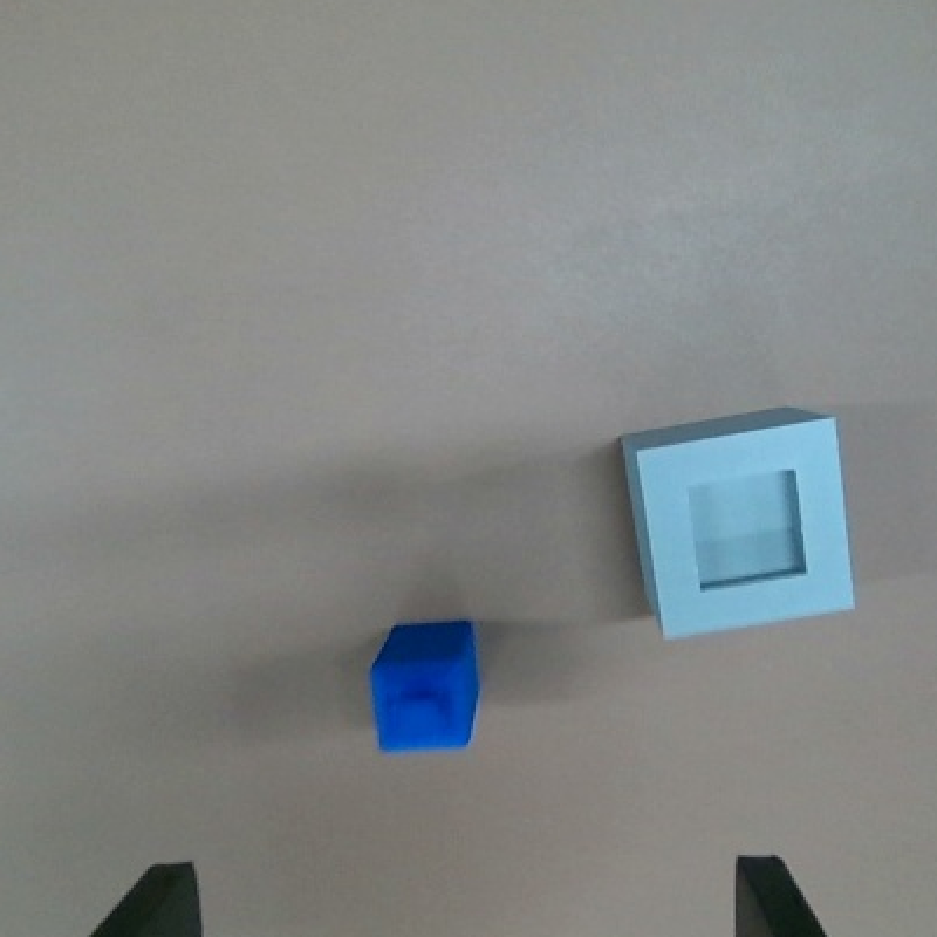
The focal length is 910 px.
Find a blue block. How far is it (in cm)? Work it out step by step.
Position in the image: (739, 495)
Opposite edges: (639, 537), (845, 504)
Size in the image = sqrt((845 - 639)^2 + (537 - 504)^2) = 209 px
Actual size: about 9.5 cm
Depth = focal length * actual size / size in the image = 910 * 9.5 / 209 = 41.4 cm
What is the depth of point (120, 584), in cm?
50.3
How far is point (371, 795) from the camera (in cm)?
52.9
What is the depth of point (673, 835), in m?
0.53
